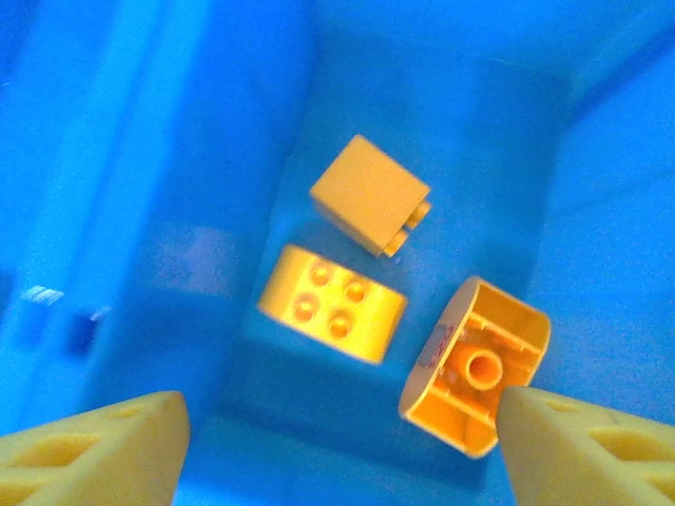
how wide would u say the orange-yellow lego at (314, 295) is
(A) 68 millimetres (B) 31 millimetres (C) 146 millimetres
(B) 31 millimetres
Whats the length of the orange-yellow lego at (314, 295)
(A) 123 millimetres (B) 58 millimetres (C) 545 millimetres (D) 259 millimetres
(B) 58 millimetres
